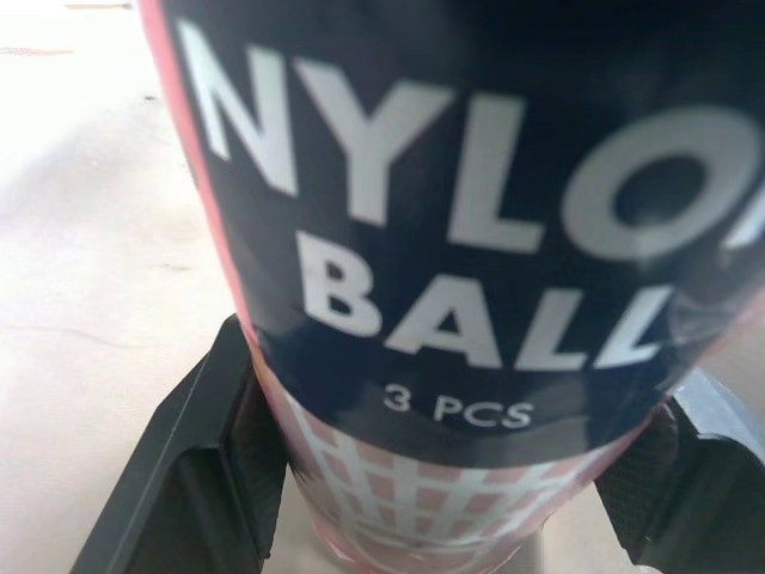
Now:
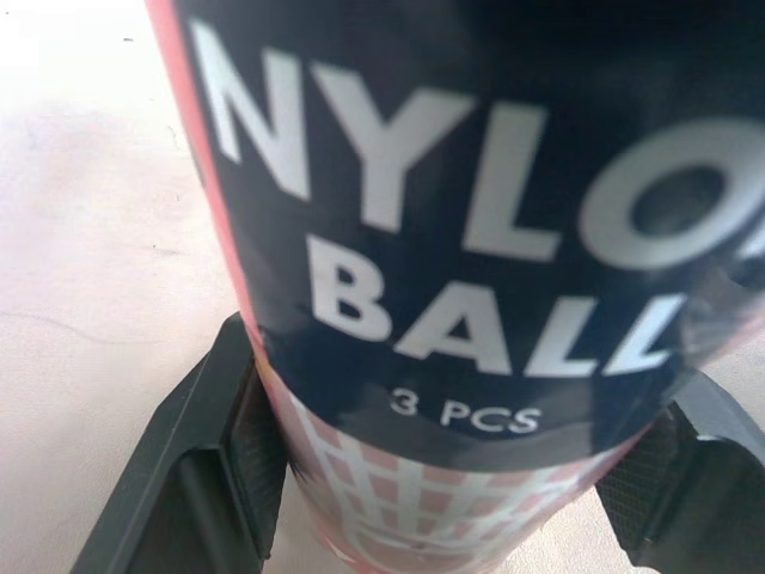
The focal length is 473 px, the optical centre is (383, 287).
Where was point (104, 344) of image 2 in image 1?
[119, 350]
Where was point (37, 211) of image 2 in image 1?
[63, 240]
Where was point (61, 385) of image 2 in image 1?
[78, 388]
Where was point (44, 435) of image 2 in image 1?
[61, 433]
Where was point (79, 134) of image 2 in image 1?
[102, 175]
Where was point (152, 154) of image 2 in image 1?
[167, 186]
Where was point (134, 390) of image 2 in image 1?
[146, 388]
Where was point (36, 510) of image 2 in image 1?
[50, 500]
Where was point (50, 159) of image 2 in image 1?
[76, 198]
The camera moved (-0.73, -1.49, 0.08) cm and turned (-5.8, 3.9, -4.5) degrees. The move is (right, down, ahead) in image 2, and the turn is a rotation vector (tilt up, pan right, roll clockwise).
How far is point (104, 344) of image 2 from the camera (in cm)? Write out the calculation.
In image 1: (119, 350)
Lens distortion: small
Corrected for the turn = (119, 350) rotated by (5.8, -3.9, 4.5) degrees = (74, 281)
Shift in y = 281 - 344 = -63 px
Pixels from centre = 281 - 287 = -6 px
Depth = (focal length * move down - pixels from centre * move ahead) / shift = (473 * (-1.49) - (-6) * 0.08) / (-63) = (-704.77 - (-0.48)) / (-63) = -704.29 / (-63) = 11.2 cm
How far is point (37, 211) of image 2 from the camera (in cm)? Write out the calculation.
In image 1: (63, 240)
Lens distortion: small
Corrected for the turn = (63, 240) rotated by (5.8, -3.9, 4.5) degrees = (14, 159)
Shift in y = 159 - 211 = -52 px
Pixels from centre = 159 - 287 = -128 px
Depth = (focal length * move down - pixels from centre * move ahead) / shift = (473 * (-1.49) - (-128) * 0.08) / (-52) = (-704.77 - (-10.24)) / (-52) = -694.53 / (-52) = 13.4 cm
